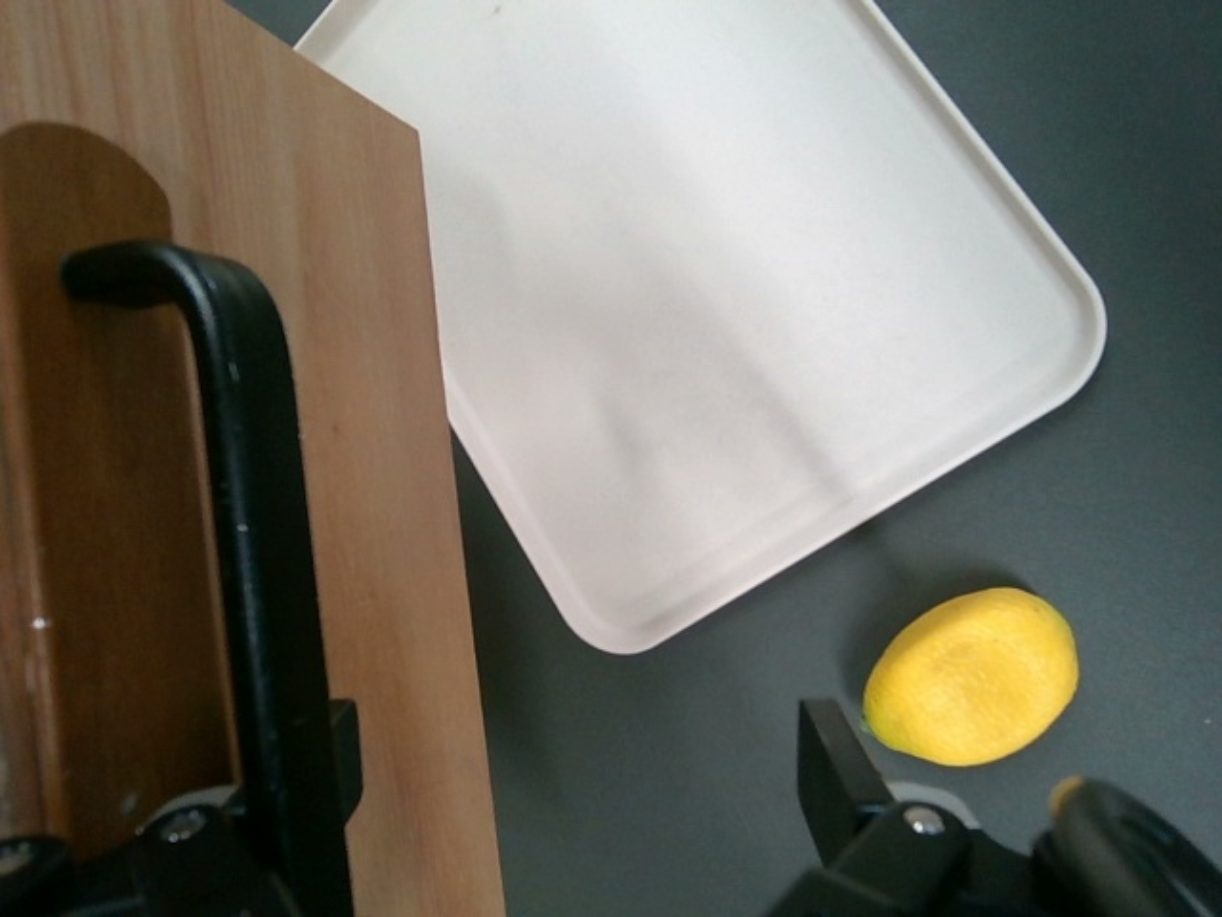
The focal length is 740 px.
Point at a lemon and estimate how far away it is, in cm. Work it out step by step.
Pixel: (970, 677)
Opposite edges: (882, 742), (1066, 619)
Size in the image = √((1066 − 882)² + (742 − 619)²) = 221 px
True size ≈ 8.5 cm
Distance from the camera = focal length × true size ÷ size in the image = 740 × 8.5 ÷ 221 = 28.5 cm
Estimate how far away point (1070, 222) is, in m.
0.287
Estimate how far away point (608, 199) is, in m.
0.354
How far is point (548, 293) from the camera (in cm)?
36.7
